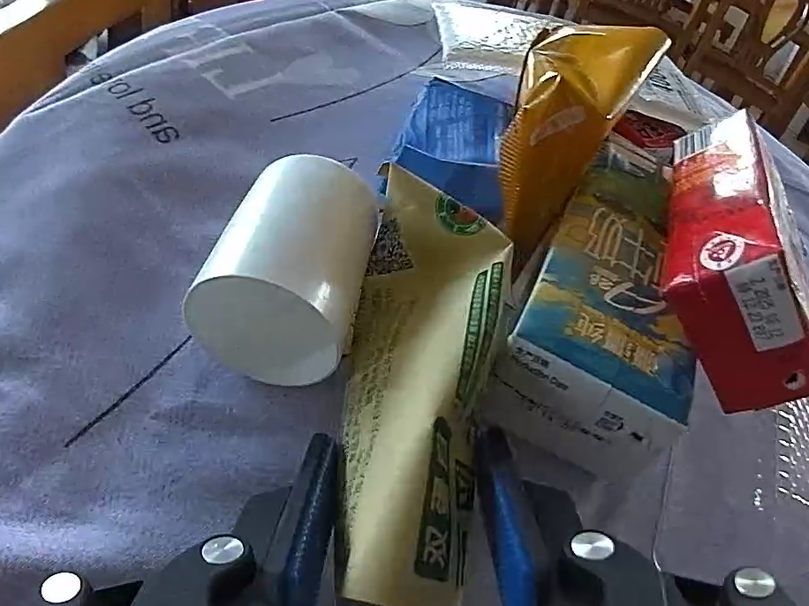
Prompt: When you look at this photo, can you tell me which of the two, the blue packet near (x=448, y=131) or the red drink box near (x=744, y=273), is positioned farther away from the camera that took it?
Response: It would be the blue packet.

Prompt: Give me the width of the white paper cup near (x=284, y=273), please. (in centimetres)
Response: I'd say 3.8 centimetres.

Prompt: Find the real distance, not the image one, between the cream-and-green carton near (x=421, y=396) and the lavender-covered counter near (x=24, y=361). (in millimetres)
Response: Around 113 millimetres.

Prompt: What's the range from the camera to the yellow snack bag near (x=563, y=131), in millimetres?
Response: Roughly 153 millimetres.

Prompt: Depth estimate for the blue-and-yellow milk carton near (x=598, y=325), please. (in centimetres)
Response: Somewhere near 12.3 centimetres.

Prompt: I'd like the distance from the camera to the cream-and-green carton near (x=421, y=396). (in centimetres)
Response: The depth is 10.4 centimetres.

